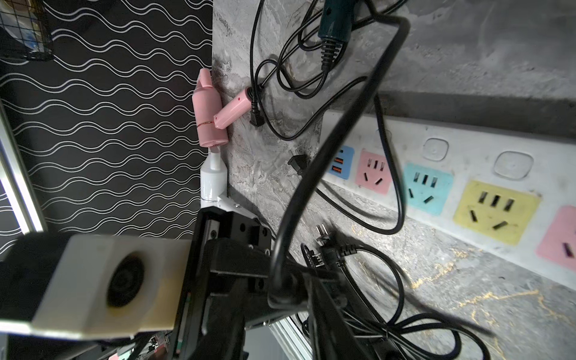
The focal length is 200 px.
How far is the power strip in front of your fingers, counting only the gripper's forward direction (inches)?
About 2.4in.

How far to the side of the end effector does the power strip lie (inches)?
5.5in to the right, more or less.

Do the fingers need to come up or go down in the wrist cam's view to aim at the power strip?
That's a move up.

